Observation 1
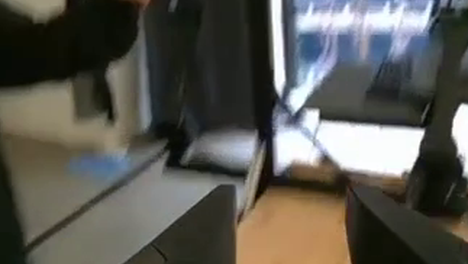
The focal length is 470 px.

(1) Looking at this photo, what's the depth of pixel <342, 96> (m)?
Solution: 1.42
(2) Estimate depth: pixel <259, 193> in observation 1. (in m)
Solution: 1.04
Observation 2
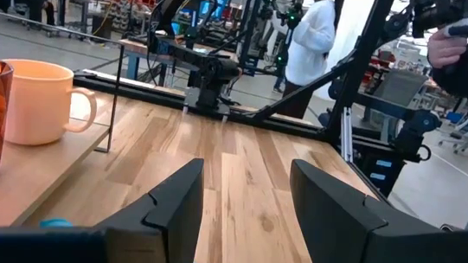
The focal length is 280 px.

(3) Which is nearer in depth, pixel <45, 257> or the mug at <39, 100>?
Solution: pixel <45, 257>
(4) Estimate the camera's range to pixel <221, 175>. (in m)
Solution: 0.49
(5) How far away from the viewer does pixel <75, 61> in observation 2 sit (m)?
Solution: 3.77
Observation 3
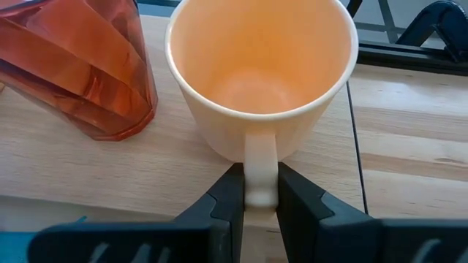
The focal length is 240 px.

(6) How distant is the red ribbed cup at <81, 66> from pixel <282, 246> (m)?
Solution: 0.19
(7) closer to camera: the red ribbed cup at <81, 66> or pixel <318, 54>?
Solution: red ribbed cup at <81, 66>
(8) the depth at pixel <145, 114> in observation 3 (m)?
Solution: 0.18
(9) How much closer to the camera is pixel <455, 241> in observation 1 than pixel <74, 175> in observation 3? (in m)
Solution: 0.10
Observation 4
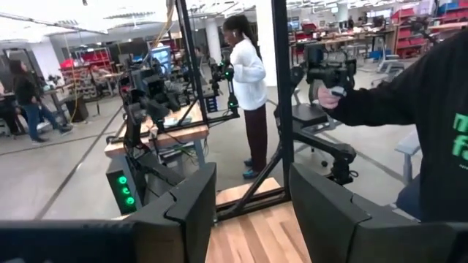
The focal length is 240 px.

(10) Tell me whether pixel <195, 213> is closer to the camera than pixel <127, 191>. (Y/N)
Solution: Y
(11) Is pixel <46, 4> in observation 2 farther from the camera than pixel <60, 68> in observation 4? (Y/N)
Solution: N
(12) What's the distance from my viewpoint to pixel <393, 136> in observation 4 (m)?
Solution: 3.24
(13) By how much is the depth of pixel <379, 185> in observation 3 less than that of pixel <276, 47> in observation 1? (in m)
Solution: 0.74
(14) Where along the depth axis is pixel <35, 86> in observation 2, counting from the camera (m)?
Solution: 0.30
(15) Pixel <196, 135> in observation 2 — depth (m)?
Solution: 0.62
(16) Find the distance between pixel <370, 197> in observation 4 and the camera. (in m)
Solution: 2.19
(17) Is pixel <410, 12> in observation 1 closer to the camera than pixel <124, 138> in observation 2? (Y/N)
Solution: N
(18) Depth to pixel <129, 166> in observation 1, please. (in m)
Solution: 3.20
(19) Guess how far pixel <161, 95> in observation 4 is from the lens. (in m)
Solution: 0.69
